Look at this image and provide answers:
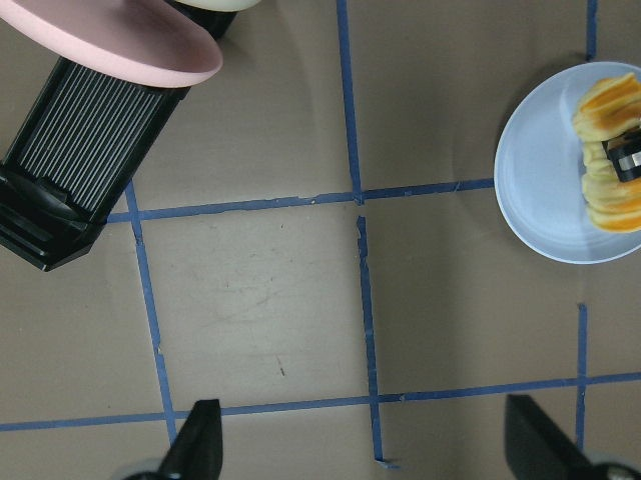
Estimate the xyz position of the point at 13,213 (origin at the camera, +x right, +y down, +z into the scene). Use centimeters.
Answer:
(-30.4, -2.5, 45.1)

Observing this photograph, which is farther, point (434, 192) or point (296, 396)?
point (296, 396)

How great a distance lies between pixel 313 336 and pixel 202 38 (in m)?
0.323

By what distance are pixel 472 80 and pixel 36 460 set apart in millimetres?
662

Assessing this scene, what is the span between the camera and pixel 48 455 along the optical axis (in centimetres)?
55.5

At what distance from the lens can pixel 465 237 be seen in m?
0.499

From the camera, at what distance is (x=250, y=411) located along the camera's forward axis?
0.543 m

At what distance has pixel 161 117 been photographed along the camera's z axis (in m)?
0.459

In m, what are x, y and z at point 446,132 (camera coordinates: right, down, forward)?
(0.124, -0.110, 0.476)

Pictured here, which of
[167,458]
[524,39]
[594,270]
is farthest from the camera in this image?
[594,270]

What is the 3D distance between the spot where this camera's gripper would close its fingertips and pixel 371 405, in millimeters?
406

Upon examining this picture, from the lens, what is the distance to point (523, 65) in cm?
46.2

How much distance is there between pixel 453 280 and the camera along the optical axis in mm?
509

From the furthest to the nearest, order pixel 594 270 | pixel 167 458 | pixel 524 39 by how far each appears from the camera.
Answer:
pixel 594 270
pixel 524 39
pixel 167 458

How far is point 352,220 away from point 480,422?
0.287 meters

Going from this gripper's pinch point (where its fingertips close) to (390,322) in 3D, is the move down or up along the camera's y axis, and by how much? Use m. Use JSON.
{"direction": "down", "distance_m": 0.035}

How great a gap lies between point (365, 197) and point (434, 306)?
5.72 inches

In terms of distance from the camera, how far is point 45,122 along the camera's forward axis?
1.503ft

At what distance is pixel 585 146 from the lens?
450mm

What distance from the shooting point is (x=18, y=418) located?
21.43 inches

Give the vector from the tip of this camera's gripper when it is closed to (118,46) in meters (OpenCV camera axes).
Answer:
(-0.146, -0.184, 0.140)

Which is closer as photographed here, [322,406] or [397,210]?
[397,210]

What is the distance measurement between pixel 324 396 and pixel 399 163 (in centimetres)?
27.9

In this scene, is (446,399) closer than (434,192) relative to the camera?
No

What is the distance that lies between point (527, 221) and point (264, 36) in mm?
329

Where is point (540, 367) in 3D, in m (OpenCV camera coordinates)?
(0.247, 0.148, 0.531)

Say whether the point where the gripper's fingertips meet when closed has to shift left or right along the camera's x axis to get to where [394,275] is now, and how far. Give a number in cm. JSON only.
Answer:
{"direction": "right", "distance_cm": 6.4}
